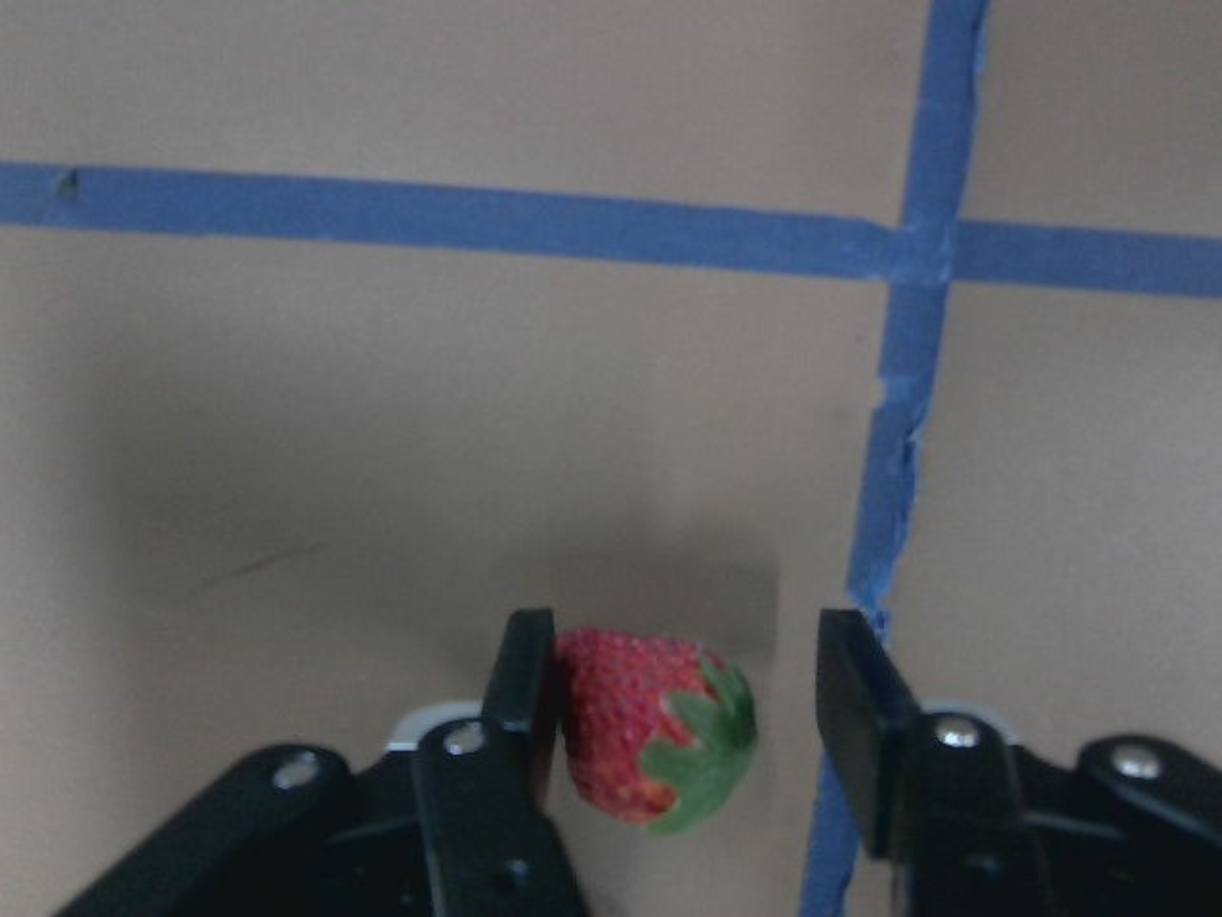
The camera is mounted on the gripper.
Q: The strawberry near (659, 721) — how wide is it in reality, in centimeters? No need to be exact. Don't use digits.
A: three centimetres
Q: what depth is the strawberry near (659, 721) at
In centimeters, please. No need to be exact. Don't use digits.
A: thirteen centimetres
